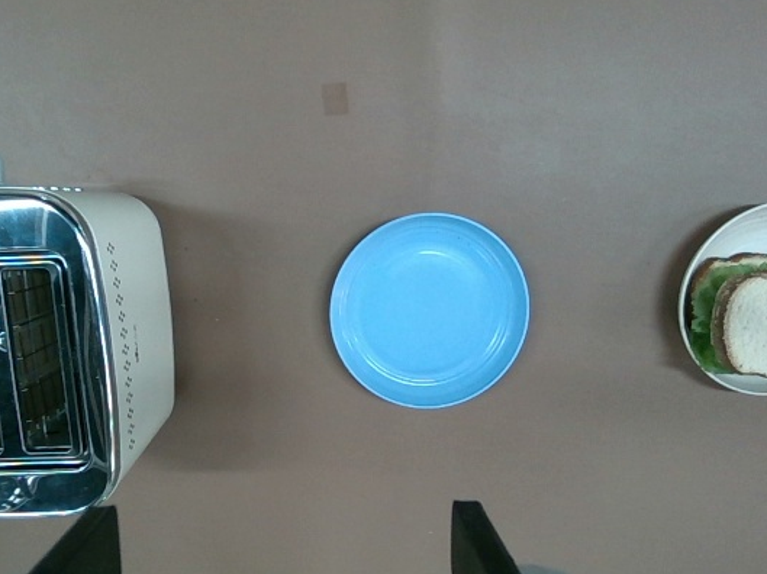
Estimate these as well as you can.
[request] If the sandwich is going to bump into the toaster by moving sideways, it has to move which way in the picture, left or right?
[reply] left
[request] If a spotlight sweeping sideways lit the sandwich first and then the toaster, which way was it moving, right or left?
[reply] left
